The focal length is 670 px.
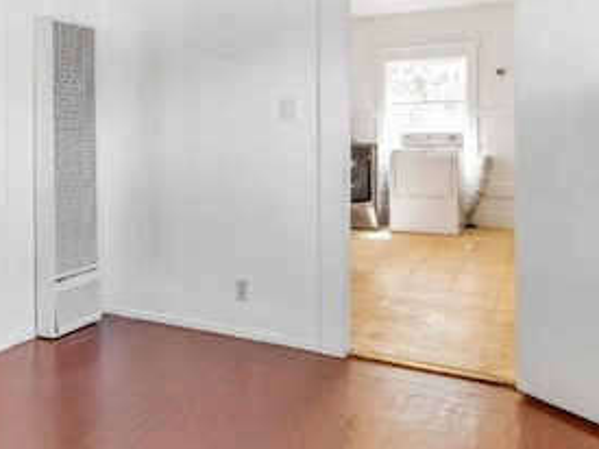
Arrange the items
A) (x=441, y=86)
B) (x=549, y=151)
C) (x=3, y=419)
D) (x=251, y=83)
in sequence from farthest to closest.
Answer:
(x=441, y=86), (x=251, y=83), (x=549, y=151), (x=3, y=419)

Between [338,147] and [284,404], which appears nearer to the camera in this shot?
[284,404]

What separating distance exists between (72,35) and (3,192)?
0.99 meters

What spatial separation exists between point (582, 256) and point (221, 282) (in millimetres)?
1773

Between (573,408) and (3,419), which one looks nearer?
(3,419)

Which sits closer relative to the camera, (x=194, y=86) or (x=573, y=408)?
(x=573, y=408)

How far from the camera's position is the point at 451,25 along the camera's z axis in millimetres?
8510

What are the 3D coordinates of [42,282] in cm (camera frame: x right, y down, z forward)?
(-139, 32, 350)

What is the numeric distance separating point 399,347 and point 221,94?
164cm

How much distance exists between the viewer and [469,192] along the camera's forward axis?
341 inches

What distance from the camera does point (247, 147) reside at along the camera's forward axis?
145 inches

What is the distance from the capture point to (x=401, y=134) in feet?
29.0

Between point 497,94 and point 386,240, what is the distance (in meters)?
2.35

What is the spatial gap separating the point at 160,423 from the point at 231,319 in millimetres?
1226

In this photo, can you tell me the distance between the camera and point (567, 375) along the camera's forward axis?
302 cm

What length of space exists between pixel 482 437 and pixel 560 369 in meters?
0.48

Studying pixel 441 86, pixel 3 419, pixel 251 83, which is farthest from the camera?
pixel 441 86

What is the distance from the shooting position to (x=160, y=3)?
12.3 feet

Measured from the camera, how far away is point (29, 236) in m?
3.43

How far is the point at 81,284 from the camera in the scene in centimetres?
373

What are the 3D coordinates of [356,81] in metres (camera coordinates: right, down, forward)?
(0.70, -1.90, 9.09)

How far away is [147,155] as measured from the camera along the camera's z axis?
3891mm

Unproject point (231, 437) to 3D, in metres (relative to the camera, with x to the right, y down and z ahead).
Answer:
(-0.27, 0.78, 2.59)
